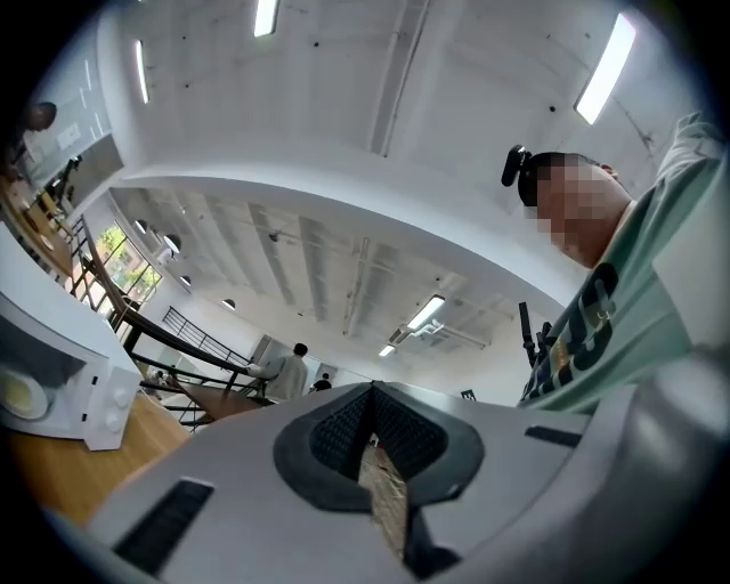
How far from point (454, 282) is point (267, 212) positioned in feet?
12.89

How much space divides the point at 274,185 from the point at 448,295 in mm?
2791

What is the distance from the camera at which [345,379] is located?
20.003 feet

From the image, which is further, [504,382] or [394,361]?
[394,361]

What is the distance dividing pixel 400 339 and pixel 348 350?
3.21 meters

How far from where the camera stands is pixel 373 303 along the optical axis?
438.5 centimetres

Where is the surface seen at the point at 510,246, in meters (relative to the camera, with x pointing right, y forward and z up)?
(1.165, 1.139, 0.402)

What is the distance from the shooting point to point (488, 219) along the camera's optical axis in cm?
130.3

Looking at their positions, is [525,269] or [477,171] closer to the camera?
[525,269]

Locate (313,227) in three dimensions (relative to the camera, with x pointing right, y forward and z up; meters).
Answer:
(-1.036, 3.156, 1.342)

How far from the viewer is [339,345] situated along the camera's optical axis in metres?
6.58

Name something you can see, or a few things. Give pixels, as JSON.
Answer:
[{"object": "microwave", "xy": [69, 381]}, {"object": "plate", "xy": [17, 395]}]

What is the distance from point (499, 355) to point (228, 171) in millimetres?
4507

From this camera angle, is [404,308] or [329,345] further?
[329,345]

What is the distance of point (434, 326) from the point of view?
306.0 cm

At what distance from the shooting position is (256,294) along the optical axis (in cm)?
657.9

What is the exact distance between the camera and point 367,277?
3455 millimetres

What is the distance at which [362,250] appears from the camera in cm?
282.6
